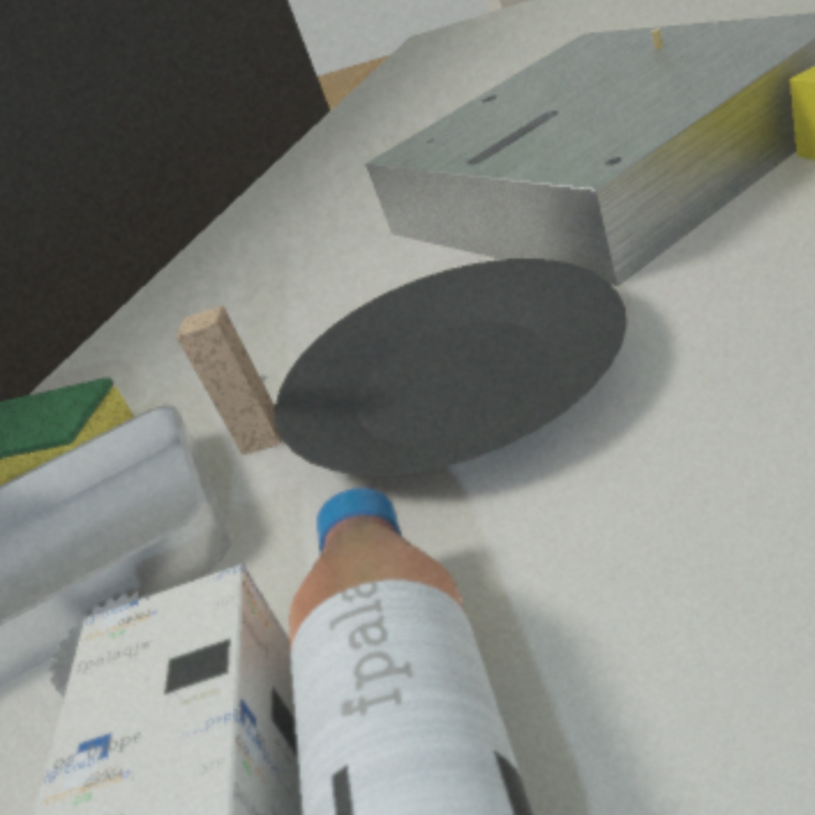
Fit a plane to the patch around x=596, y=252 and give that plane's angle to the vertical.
0°.

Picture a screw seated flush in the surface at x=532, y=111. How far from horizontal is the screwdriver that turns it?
87°.

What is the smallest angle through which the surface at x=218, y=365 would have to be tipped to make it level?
90°.

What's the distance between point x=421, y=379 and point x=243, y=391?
9 cm.

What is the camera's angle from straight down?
57°.

